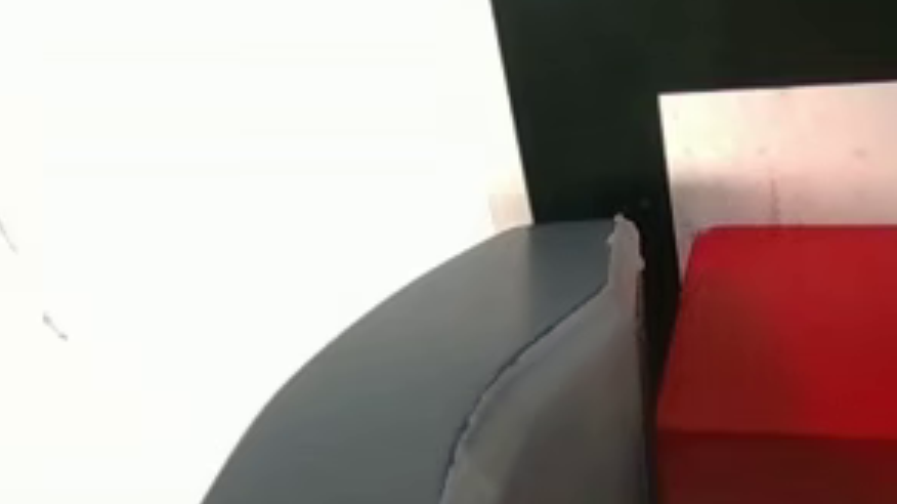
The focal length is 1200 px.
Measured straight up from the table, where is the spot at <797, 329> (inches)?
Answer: 0.9
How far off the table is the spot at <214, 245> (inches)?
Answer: 0.0
